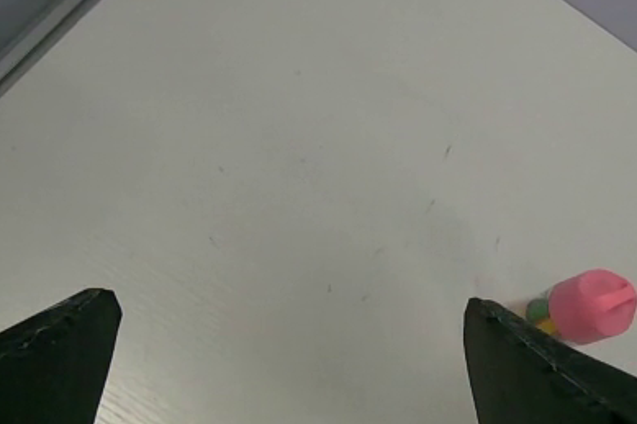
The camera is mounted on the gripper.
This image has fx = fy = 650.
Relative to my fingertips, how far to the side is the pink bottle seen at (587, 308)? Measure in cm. right by 16.5
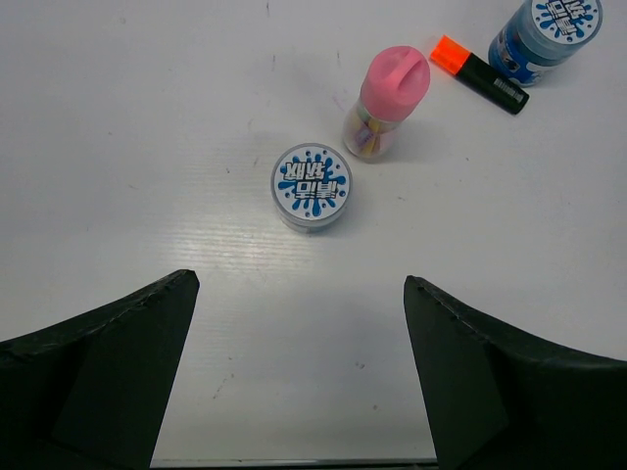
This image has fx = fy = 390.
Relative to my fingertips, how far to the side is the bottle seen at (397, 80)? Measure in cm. right by 5.7
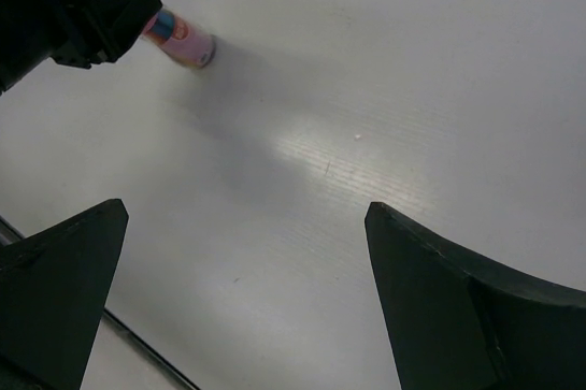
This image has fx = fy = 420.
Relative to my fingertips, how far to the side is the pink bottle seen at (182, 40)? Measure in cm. left by 7.4
